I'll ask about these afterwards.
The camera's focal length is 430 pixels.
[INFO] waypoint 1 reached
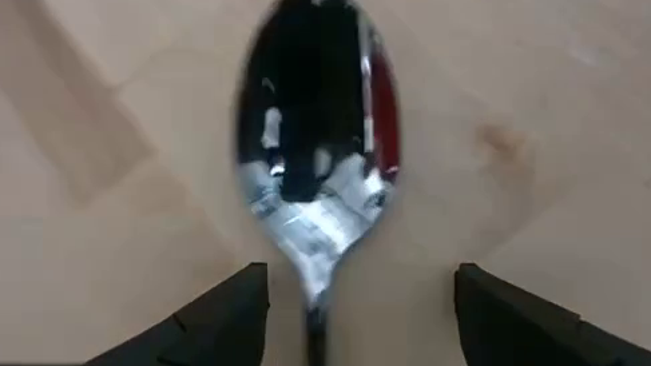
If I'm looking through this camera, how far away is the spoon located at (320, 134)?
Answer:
10.3cm
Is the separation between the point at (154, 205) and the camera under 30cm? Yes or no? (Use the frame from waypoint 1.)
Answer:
yes
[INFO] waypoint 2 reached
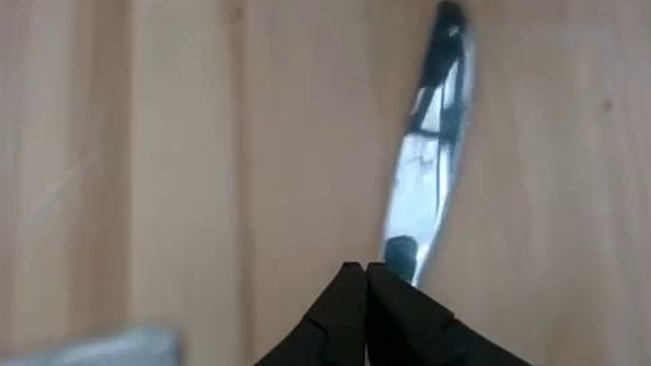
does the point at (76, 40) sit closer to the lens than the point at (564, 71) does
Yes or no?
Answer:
no
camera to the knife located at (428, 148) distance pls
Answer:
14.7cm
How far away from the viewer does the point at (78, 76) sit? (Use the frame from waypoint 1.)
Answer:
12.3cm
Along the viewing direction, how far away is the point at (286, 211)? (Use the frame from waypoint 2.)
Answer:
14.9cm
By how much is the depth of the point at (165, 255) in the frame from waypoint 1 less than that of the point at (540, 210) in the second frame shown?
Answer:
2.3cm
